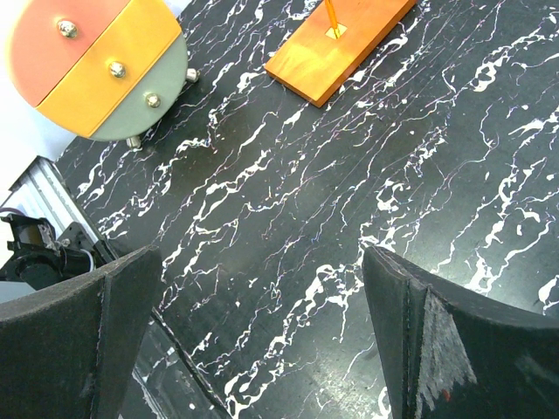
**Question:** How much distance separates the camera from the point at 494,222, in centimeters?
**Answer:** About 37 cm

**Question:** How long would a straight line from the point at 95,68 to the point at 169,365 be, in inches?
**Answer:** About 16 in

